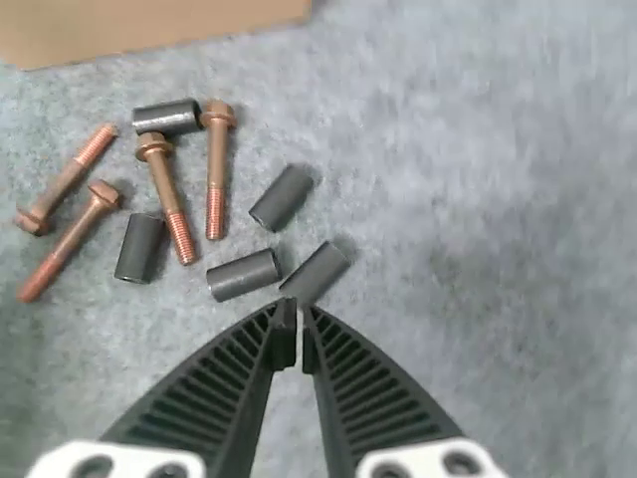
Range to the smooth black cylindrical sleeve near <315, 273> (inches)? Round it. Just the number. 8
Camera-to-pixel <231, 378> range (inches)? Round it. Just the number. 4
Can you tell how far pixel <490, 260> is from the camera (inches)? Round it. Just the number. 9
In terms of depth, which comes first from the camera: pixel <173, 404> or pixel <294, 56>? pixel <173, 404>
Quick one: depth of pixel <354, 180> (inches)? Round it. Just the number. 9
How much distance separates the camera from pixel <605, 309> (inches)? Round it. Just the number. 8
Report the depth value at pixel <333, 425>. (Unit: inches) Round it. Just the number. 3
